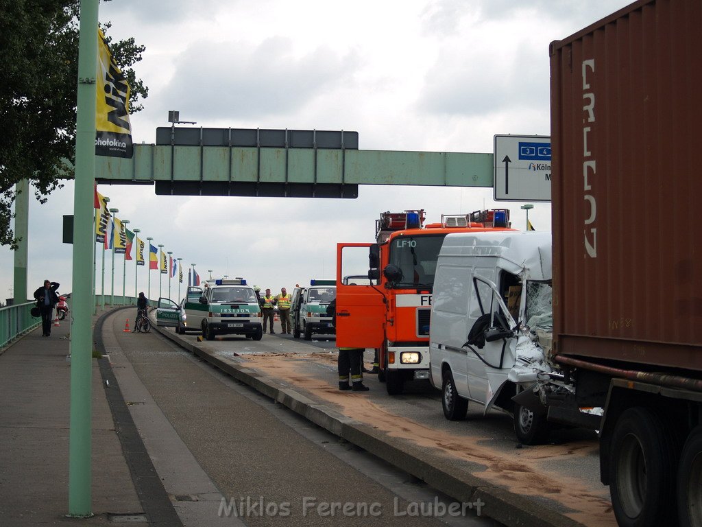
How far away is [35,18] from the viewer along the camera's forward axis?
79.3 ft

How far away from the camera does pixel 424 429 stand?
11836 mm

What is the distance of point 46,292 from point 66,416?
20245mm

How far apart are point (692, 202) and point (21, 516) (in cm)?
496

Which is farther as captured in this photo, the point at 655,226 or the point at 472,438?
the point at 472,438

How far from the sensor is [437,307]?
44.2 ft

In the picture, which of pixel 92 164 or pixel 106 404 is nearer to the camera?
pixel 92 164

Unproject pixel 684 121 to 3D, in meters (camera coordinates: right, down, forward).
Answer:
(2.05, -0.87, 5.96)

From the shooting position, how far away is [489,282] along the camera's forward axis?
1152 cm

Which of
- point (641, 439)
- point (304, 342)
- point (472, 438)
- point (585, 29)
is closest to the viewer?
point (641, 439)

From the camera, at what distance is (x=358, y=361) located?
53.5ft

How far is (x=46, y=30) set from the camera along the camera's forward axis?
24828 mm

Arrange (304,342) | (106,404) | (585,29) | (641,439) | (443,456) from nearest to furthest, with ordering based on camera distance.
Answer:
1. (641,439)
2. (585,29)
3. (443,456)
4. (106,404)
5. (304,342)

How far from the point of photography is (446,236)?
13.4m

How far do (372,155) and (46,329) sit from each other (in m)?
13.0

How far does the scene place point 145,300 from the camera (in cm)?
4250

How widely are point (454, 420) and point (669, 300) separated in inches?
274

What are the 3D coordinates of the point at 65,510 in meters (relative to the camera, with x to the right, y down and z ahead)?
(-2.07, 1.79, 7.02)

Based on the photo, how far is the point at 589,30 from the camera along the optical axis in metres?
7.20

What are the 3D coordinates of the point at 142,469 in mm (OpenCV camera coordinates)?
(-1952, 1920, 9055)

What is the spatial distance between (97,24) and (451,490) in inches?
179

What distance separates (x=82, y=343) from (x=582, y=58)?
4246 mm

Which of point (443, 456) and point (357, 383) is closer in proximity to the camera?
point (443, 456)
